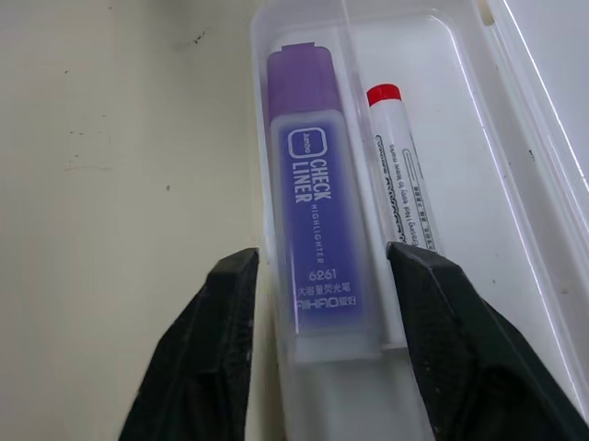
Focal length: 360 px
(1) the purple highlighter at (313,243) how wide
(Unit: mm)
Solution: Maybe 26 mm.
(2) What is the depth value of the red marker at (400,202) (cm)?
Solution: The red marker at (400,202) sits about 11.9 cm away.
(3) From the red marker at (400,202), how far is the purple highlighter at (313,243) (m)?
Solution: About 0.037 m, straight-line.
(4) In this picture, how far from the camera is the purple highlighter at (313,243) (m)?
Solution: Looks like 0.101 m.
